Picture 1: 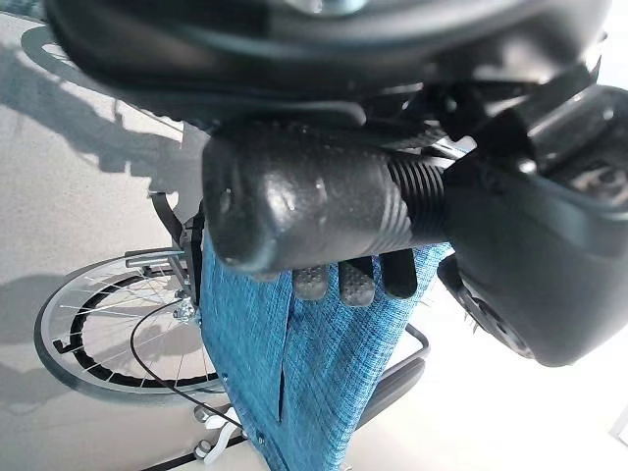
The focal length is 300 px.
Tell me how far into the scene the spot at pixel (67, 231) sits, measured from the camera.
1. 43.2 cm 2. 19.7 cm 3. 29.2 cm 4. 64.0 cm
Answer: 4
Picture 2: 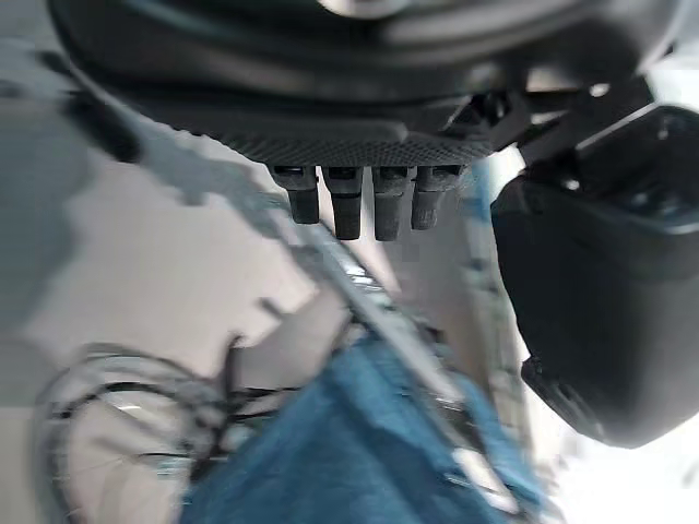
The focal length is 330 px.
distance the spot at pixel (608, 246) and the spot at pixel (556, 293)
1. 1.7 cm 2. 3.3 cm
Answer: 1
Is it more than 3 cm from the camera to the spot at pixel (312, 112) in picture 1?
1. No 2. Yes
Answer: 2
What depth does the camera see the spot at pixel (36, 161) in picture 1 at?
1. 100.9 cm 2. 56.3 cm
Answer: 2
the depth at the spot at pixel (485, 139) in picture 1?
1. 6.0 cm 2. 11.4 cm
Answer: 1
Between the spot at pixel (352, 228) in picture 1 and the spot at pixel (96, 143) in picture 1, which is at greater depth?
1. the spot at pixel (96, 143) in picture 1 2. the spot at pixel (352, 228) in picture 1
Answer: 1
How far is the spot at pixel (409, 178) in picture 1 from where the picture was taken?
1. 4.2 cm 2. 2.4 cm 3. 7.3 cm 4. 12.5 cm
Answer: 3
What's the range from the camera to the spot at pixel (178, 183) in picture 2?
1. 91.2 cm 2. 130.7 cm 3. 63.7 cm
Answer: 3
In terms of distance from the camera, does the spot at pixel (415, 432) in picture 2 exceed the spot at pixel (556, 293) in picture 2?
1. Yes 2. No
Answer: 1
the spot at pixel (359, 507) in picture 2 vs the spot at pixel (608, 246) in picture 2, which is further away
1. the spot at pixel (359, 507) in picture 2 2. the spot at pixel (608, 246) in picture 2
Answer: 1
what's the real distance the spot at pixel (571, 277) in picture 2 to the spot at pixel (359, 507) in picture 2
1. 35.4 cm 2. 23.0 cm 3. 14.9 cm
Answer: 1
